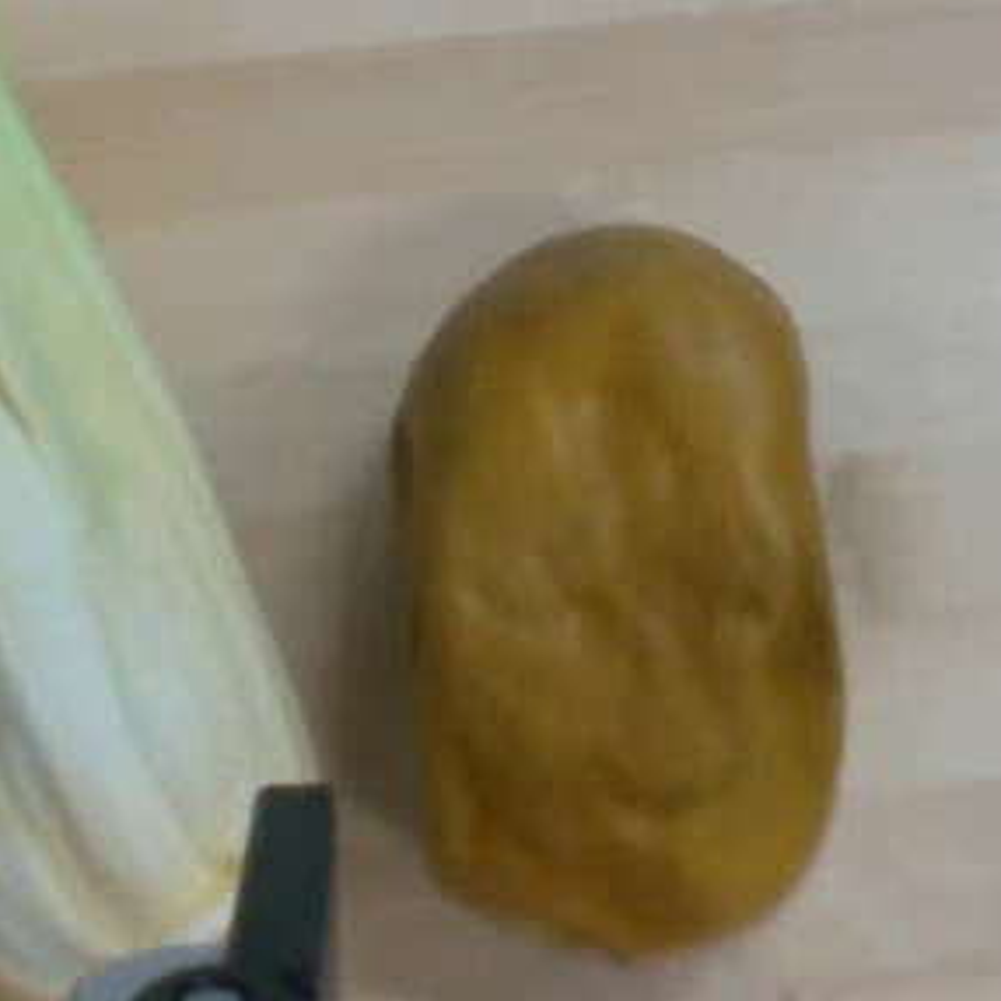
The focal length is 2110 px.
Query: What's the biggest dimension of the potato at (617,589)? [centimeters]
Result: Lengthwise, the potato at (617,589) comes in at around 9.3 cm.
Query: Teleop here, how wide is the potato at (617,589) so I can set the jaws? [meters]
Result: The breadth of the potato at (617,589) is about 0.051 m.
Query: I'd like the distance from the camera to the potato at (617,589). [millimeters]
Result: The depth of the potato at (617,589) is 251 mm.
